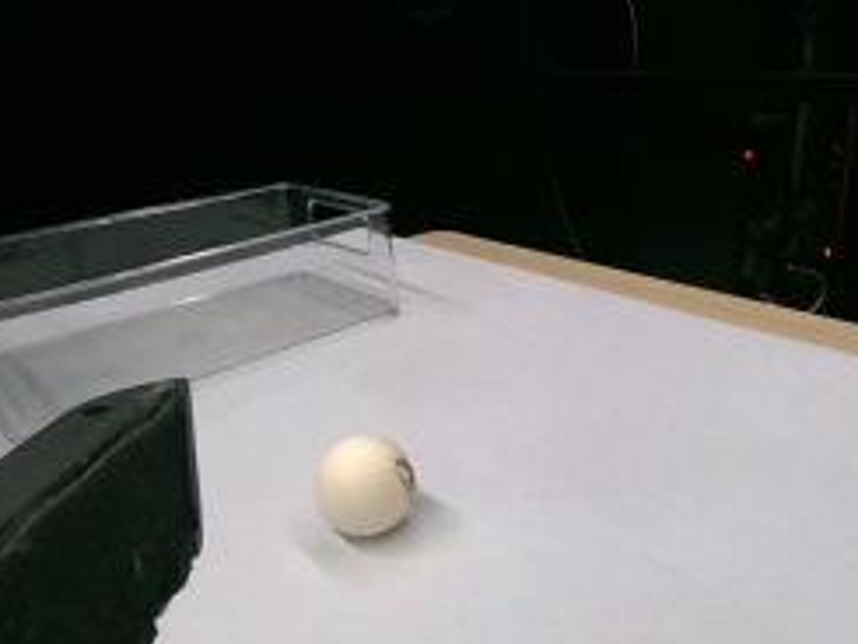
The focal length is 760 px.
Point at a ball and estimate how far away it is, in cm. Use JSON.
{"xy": [365, 484], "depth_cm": 28.7}
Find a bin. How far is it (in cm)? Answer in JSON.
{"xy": [162, 288], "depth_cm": 42.2}
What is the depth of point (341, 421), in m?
0.40
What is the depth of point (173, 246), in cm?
54.6
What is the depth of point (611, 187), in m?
1.41
